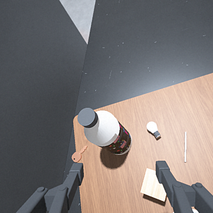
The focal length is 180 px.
Camera-to-bulb near (153, 129) range?
=> 42.0 cm.
Distance of the bottle near (105, 131) relative to the bulb near (153, 129)?
=> 15.5 cm.
What's the depth to the key near (78, 155)?
=> 47.9 cm.
The block near (153, 186) nearer to the lens than the spot at pixel (128, 171)?
=> Yes.
How far off is the block near (153, 186) from the key near (78, 155)?
=> 21.0 cm.
Depth comparison between the bottle near (105, 131) and the spot at pixel (157, 96): which is farther?
=> The spot at pixel (157, 96).
Is the spot at pixel (79, 72) less than 60 cm out from the lens?
=> No.
Depth estimate for the spot at pixel (211, 4), please.
=> 51.9 cm.
